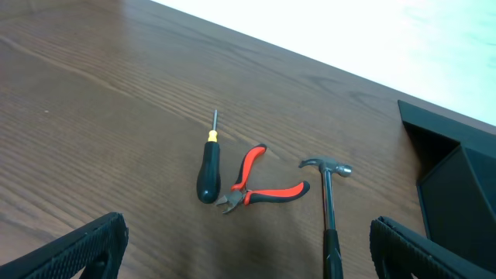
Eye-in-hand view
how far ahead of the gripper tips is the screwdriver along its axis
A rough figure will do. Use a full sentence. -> The approach-axis offset between the TCP and the screwdriver is 145 mm.
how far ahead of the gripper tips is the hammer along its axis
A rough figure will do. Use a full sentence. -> The approach-axis offset between the TCP and the hammer is 200 mm.
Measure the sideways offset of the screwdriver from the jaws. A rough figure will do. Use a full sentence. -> The lateral shift required before the jaws line up with the screwdriver is 41 mm to the left.
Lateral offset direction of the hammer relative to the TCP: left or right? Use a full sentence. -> To reach the hammer, the hand has to go right.
